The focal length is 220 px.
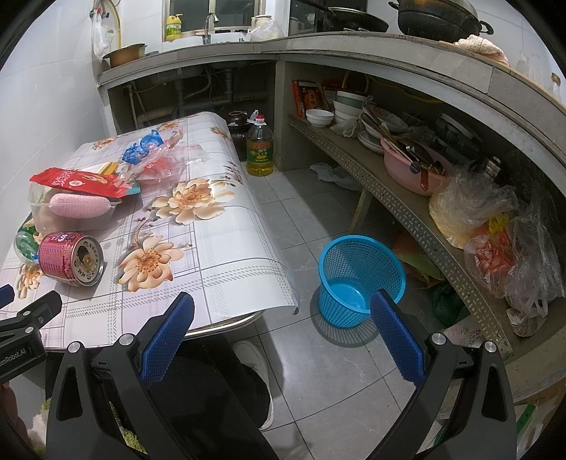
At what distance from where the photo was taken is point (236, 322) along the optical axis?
185 mm

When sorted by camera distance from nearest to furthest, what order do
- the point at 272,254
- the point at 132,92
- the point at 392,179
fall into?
1. the point at 272,254
2. the point at 392,179
3. the point at 132,92

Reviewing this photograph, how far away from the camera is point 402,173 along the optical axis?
530 mm

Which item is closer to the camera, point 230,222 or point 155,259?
point 155,259

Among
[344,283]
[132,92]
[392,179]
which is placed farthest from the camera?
[132,92]

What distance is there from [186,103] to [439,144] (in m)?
1.477

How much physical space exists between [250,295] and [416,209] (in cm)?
49.9

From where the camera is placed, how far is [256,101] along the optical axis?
139.5 cm

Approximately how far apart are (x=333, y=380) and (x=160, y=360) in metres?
0.618

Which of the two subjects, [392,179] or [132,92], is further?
[132,92]

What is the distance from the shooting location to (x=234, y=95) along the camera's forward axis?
1.273 m

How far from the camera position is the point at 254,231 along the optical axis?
27.3 cm

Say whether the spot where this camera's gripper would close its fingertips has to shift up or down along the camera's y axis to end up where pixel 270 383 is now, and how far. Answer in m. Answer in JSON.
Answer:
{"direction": "down", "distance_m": 0.385}

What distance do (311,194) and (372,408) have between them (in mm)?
992

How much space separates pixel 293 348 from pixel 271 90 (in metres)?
1.636

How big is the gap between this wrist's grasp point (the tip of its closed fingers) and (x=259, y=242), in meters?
0.135

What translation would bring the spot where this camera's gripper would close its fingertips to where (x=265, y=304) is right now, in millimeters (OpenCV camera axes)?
(-14, 29, 66)

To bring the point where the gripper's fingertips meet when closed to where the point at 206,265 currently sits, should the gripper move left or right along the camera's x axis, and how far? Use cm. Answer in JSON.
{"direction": "left", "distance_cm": 7.9}

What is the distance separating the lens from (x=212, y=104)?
1.256m

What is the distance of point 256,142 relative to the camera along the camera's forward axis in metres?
1.079

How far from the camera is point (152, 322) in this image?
0.252 feet

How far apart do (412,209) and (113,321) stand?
2.087 feet

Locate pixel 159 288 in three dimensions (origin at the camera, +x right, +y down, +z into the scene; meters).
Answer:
(-0.126, 0.057, 0.198)

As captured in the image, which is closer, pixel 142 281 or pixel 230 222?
pixel 142 281

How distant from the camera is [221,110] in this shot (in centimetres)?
132.3

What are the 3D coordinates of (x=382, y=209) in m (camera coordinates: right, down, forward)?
(0.534, -0.128, 1.047)

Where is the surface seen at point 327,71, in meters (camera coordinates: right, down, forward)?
(0.245, -0.844, 0.878)
